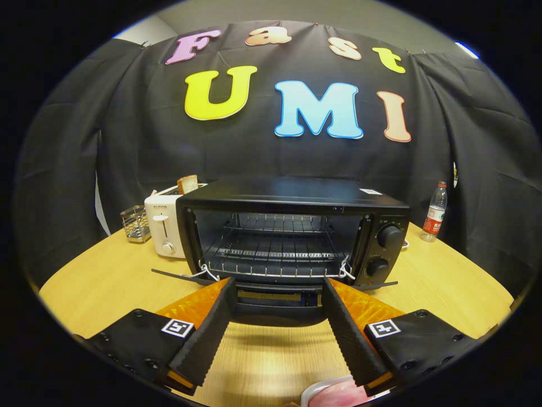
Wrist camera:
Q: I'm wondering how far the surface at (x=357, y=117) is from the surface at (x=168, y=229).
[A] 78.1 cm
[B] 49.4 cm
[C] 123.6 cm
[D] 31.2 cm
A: A
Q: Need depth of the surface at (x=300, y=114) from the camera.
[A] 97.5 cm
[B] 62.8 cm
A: B
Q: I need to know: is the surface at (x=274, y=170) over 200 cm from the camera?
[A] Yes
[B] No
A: B
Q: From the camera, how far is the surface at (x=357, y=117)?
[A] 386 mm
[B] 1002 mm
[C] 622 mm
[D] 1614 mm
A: C
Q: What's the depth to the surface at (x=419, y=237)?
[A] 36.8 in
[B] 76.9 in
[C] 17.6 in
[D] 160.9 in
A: C
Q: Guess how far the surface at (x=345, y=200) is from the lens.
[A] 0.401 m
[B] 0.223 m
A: B
